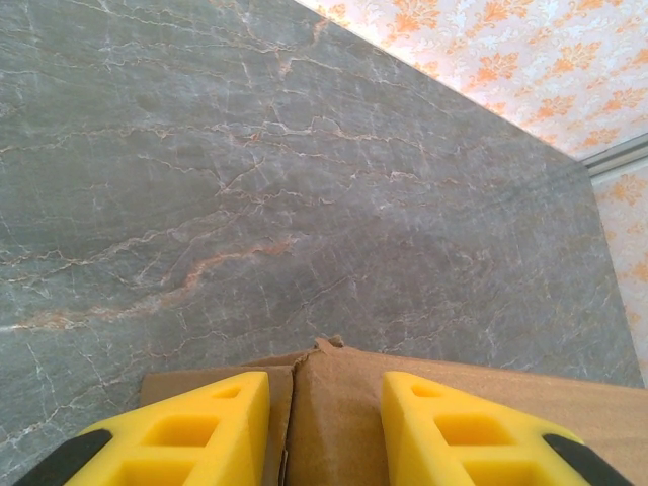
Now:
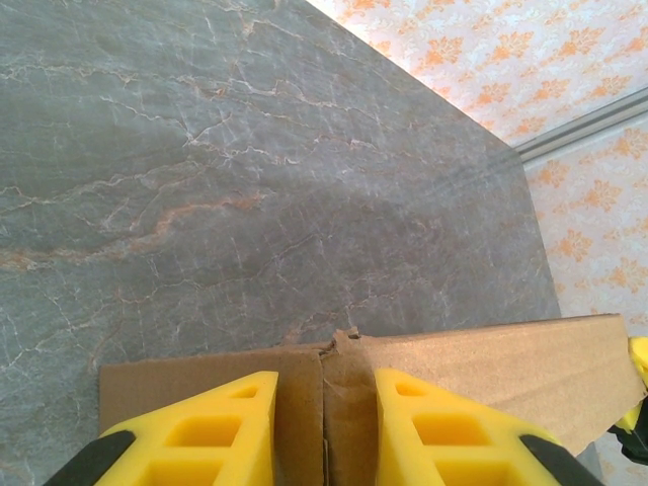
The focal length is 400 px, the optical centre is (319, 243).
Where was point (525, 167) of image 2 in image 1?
[594, 182]
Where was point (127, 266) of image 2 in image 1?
[156, 321]
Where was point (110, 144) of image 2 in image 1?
[145, 200]
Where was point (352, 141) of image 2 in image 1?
[392, 173]
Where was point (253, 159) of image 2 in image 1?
[286, 202]
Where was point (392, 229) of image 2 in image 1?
[433, 264]
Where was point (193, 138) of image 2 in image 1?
[226, 186]
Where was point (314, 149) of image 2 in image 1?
[350, 186]
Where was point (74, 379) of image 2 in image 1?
hidden
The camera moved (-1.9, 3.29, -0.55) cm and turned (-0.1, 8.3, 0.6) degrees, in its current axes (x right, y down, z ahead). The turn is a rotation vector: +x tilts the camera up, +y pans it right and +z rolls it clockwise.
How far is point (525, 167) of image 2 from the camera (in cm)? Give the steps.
Match in image 1: (594, 182)
Lens distortion: small
Corrected for the turn = (594, 182) rotated by (0.1, -8.3, -0.6) degrees = (515, 184)
Disparity in y = 184 − 167 = 17 px
Pixels from centre = 184 − 243 = -59 px
Depth = (focal length × move down − pixels from centre × move ahead) ÷ disparity = (400 × 3.29 − (-59) × (-0.55)) ÷ 17 = (1316 − 32.45) ÷ 17 = 1283.55 ÷ 17 = 75.5 cm
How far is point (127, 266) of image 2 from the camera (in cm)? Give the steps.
Match in image 1: (156, 321)
Lens distortion: small
Corrected for the turn = (156, 321) rotated by (0.1, -8.3, -0.6) degrees = (85, 328)
Disparity in y = 328 − 266 = 62 px
Pixels from centre = 328 − 243 = 85 px
Depth = (focal length × move down − pixels from centre × move ahead) ÷ disparity = (400 × 3.29 − 85 × (-0.55)) ÷ 62 = (1316 − (-46.75)) ÷ 62 = 1362.75 ÷ 62 = 22.0 cm
